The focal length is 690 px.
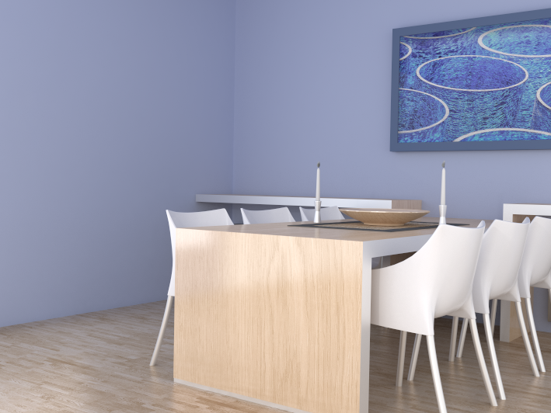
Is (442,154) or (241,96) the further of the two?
(241,96)

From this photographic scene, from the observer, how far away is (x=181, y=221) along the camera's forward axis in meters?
3.62

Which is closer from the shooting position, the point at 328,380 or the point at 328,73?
the point at 328,380

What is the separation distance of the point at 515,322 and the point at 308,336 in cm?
201

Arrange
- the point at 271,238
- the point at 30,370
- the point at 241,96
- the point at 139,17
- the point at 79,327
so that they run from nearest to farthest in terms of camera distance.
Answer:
the point at 271,238 < the point at 30,370 < the point at 79,327 < the point at 139,17 < the point at 241,96

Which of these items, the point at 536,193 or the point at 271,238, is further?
the point at 536,193

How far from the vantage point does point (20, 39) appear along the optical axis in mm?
4440

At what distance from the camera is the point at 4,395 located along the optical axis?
9.86 ft

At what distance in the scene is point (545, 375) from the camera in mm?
3407

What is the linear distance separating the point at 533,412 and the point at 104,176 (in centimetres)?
333

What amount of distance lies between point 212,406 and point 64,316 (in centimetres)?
223

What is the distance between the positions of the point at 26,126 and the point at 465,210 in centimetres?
300

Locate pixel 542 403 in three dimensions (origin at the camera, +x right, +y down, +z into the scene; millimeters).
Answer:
(1161, 855, 2958)

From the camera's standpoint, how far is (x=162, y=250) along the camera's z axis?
17.9 feet

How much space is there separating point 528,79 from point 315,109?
1.73 meters

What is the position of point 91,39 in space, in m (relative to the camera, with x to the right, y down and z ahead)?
(-1.29, -1.17, 4.87)

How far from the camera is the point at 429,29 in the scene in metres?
4.85

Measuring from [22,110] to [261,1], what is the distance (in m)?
2.35

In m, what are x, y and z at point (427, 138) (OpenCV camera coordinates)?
(1.08, -0.49, 4.88)

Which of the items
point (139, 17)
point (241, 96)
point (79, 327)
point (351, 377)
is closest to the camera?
point (351, 377)

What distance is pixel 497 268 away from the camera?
3.11 metres

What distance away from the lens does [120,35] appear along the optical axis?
507 centimetres

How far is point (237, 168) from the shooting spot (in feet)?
19.9
